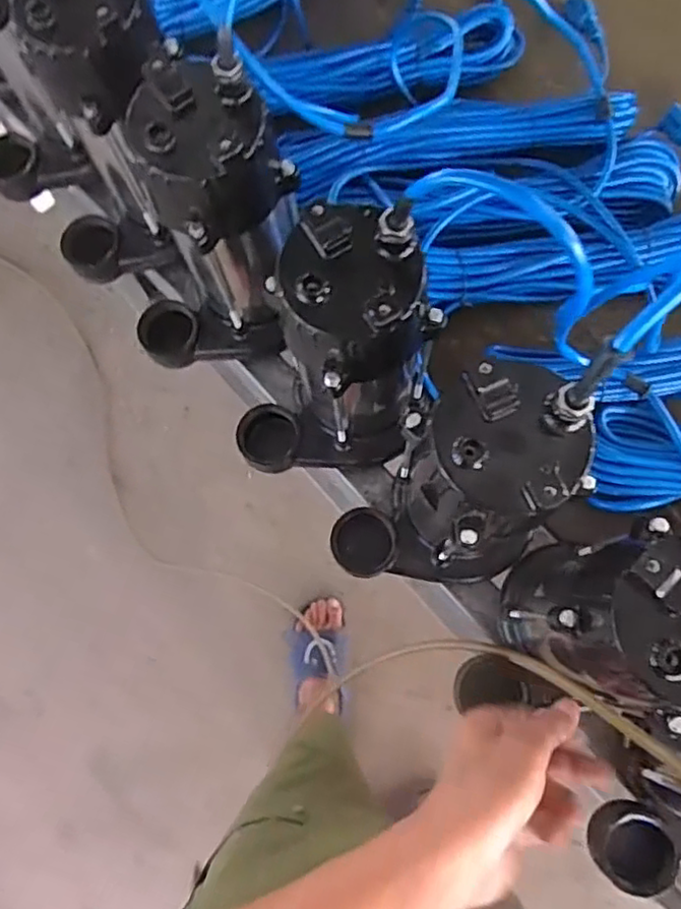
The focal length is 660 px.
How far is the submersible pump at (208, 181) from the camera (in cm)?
49.0
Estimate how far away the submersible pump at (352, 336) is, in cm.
46.1
